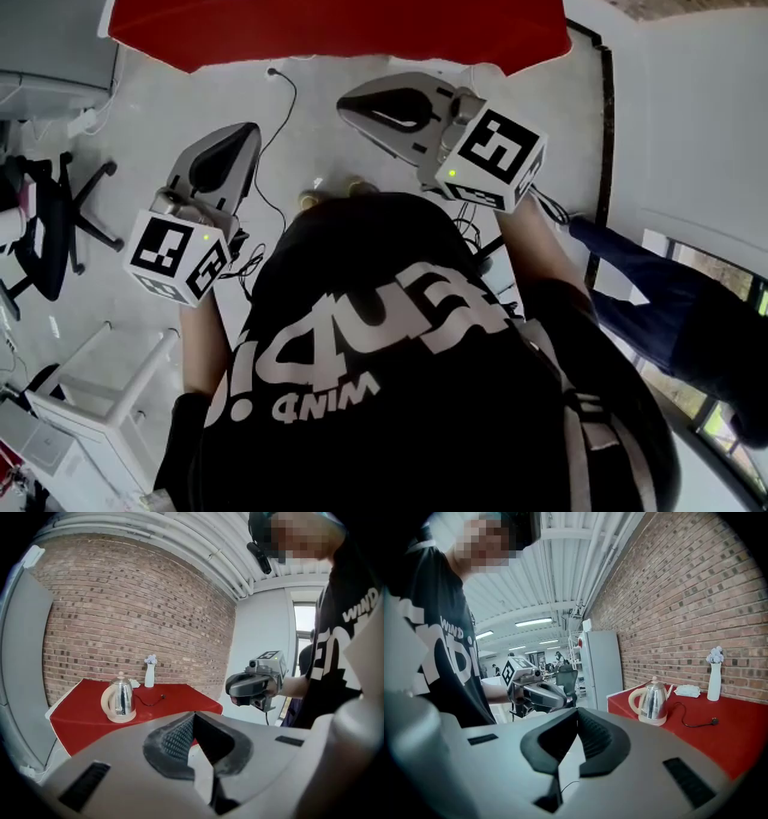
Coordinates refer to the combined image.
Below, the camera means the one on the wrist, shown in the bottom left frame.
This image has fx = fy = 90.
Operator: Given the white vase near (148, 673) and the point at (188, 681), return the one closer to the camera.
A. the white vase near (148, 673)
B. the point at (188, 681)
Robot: A. the white vase near (148, 673)
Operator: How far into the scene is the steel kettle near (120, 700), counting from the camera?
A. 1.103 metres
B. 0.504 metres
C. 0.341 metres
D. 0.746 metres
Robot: C. 0.341 metres
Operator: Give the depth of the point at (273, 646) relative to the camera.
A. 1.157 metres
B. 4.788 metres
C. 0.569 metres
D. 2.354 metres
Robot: A. 1.157 metres
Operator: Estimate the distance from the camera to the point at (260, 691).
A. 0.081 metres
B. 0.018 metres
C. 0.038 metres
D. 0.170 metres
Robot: D. 0.170 metres
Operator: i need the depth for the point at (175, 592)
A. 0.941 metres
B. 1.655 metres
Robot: A. 0.941 metres
